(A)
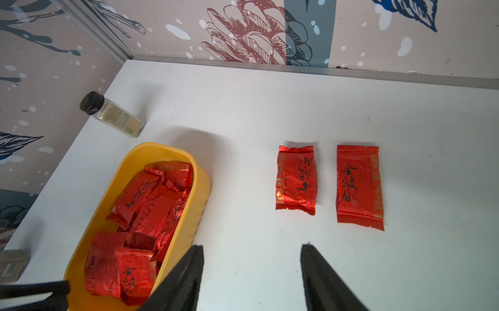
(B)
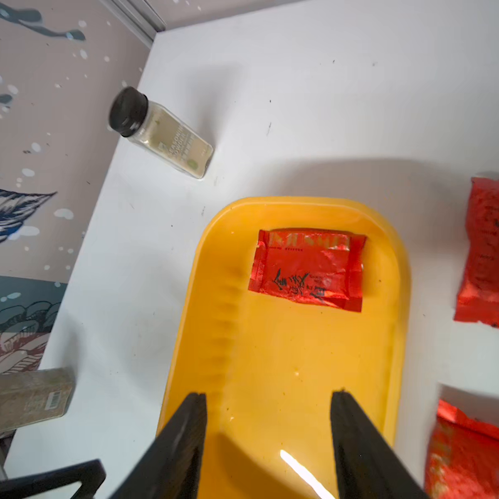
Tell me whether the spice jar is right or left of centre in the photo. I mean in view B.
Left
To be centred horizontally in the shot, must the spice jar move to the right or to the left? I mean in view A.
Right
